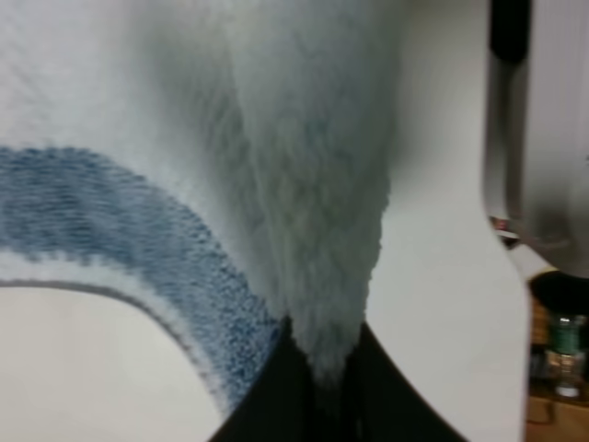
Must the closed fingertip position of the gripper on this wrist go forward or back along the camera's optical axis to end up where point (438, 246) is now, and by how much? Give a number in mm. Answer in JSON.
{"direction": "forward", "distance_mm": 118}

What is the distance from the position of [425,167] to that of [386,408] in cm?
15.7

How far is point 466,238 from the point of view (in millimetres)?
241

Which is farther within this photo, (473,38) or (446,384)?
(446,384)

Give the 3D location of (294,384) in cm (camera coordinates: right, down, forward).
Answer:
(-0.1, 2.7, 9.4)

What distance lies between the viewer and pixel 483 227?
239mm

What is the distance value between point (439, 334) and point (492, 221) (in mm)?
58

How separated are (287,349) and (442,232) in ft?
0.492

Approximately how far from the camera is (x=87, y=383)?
0.260 metres

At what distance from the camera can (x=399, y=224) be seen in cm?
23.8

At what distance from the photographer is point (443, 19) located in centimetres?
21.1

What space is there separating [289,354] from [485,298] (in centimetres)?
17.0

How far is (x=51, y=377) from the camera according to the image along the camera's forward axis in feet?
0.848

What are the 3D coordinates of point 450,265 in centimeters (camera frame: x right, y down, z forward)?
(6.6, 1.8, 24.5)

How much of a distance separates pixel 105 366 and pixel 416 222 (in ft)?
0.508

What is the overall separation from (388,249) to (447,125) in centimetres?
5.7

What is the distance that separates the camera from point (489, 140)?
228mm

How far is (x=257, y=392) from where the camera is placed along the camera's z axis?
0.302 feet

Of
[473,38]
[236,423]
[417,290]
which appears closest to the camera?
[236,423]

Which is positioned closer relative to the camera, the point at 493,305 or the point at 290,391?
the point at 290,391

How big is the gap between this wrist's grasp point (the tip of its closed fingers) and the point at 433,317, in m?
0.142

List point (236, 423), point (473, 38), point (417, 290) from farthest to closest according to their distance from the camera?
point (417, 290) → point (473, 38) → point (236, 423)

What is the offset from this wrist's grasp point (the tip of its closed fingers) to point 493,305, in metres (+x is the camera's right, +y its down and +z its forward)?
(0.084, 0.006, 0.128)

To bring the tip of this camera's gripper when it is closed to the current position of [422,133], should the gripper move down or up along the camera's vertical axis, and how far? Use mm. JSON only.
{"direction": "up", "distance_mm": 67}

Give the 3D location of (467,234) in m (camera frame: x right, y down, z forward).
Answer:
(0.072, 0.004, 0.240)

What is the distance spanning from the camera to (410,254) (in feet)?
0.797

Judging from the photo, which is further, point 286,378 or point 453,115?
point 453,115
